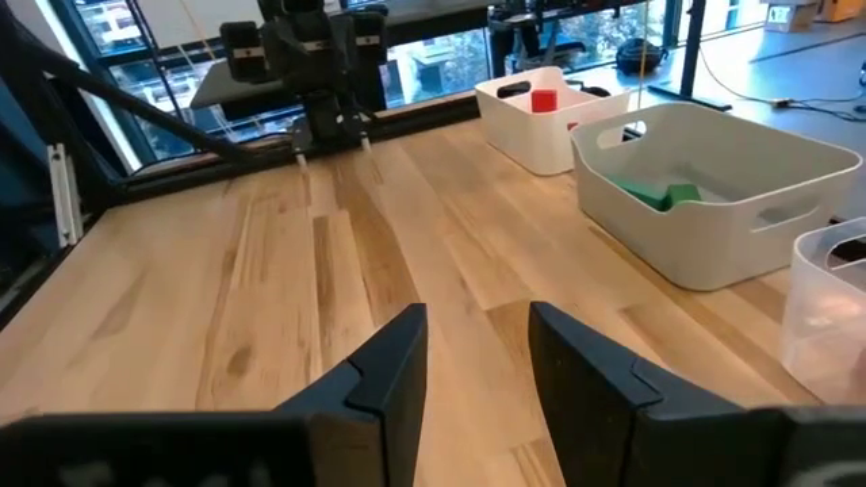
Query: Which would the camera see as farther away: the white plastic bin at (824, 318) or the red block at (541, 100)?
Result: red block
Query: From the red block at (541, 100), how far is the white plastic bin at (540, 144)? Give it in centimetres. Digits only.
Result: 8.6
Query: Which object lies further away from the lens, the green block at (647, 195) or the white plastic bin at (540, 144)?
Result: white plastic bin
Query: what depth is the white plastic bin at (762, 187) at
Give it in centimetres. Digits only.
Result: 39.8
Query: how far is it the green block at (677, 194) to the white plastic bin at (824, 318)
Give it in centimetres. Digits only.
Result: 18.8
